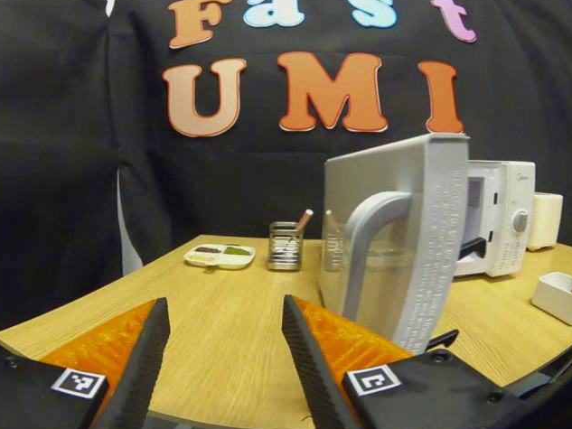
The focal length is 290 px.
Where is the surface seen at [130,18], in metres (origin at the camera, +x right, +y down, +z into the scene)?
(-0.623, -0.957, 0.833)

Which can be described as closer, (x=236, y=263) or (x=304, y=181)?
(x=236, y=263)

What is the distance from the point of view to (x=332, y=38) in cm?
83.6

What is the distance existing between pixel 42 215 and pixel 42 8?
0.789 meters

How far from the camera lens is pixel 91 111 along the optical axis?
76.9 cm

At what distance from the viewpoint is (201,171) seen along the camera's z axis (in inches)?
37.51

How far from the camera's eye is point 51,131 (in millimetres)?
595

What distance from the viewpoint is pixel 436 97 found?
2.792 feet

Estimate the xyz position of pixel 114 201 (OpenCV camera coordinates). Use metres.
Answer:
(-0.629, -0.039, 0.932)

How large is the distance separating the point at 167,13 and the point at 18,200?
39.58 inches

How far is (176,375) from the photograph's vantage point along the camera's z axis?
24.3cm

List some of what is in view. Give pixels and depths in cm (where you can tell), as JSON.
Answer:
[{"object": "dish", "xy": [558, 296]}, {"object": "wire utensil holder", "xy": [285, 247]}, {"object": "door handle", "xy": [360, 243]}, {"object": "sauce plate", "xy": [220, 256], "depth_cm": 67.6}]

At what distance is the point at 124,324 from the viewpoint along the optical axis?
0.363 ft

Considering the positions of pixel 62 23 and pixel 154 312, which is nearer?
pixel 154 312

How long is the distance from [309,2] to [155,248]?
50.61 inches

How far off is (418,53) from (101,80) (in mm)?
1211

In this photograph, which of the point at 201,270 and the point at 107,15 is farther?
the point at 107,15

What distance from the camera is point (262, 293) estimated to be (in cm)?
50.0
